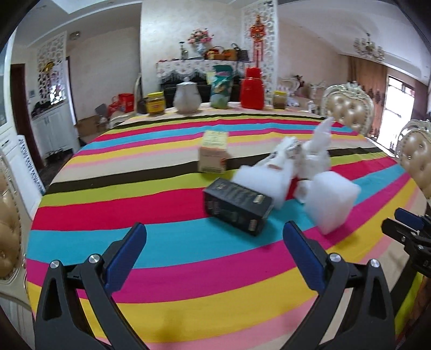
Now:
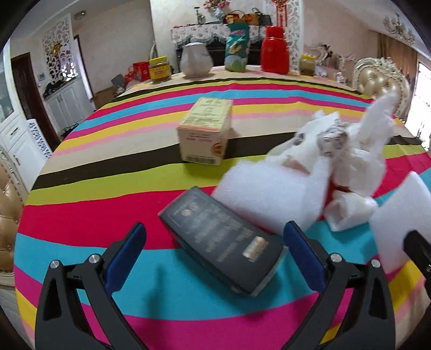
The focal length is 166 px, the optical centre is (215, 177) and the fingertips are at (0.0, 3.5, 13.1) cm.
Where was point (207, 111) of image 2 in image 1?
[214, 139]
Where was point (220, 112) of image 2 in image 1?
[223, 140]
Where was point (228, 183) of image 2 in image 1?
[237, 178]
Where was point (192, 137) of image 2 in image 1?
[208, 155]
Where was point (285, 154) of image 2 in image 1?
[266, 164]
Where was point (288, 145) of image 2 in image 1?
[268, 159]
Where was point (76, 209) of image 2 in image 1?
[110, 205]
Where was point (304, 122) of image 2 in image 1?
[276, 144]
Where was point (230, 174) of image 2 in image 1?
[237, 173]
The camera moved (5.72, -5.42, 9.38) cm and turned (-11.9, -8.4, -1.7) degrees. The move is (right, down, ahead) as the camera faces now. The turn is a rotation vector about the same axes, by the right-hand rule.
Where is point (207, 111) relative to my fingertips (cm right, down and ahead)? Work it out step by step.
In image 1: (214, 139)
Lens distortion: small
Corrected for the turn = (214, 139) rotated by (11.9, 8.4, 1.7) degrees = (241, 100)
Disparity in x = 241 - 207 = 34 px
Pixels from centre = 241 - 215 = 26 px
Depth = (focal length * move right - pixels from centre * move ahead) / disparity = (166 * 5.72 - 26 * 9.38) / 34 = (949.52 - 243.88) / 34 = 705.64 / 34 = 20.8 cm
Right of the camera ≈ -1.1 cm
Down from the camera ≈ -8.7 cm
From the fingertips = (right, down, depth) - fingertips = (-1.1, -8.7, 20.8) - (0.0, 3.5, 13.1) = (-1.1, -12.2, 7.7) cm
Would closing now pinch that exact spot? no
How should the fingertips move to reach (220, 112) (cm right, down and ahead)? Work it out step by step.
In image 1: (223, 140)
Lens distortion: small
Corrected for the turn = (223, 140) rotated by (11.9, 8.4, 1.7) degrees = (251, 101)
Disparity in x = 251 - 220 = 31 px
Pixels from centre = 251 - 215 = 36 px
Depth = (focal length * move right - pixels from centre * move ahead) / disparity = (166 * 5.72 - 36 * 9.38) / 31 = (949.52 - 337.68) / 31 = 611.84 / 31 = 19.7 cm
Right of the camera ≈ 0.7 cm
Down from the camera ≈ -8.1 cm
From the fingertips = (right, down, depth) - fingertips = (0.7, -8.1, 19.7) - (0.0, 3.5, 13.1) = (0.7, -11.6, 6.6) cm
Would closing now pinch that exact spot? no
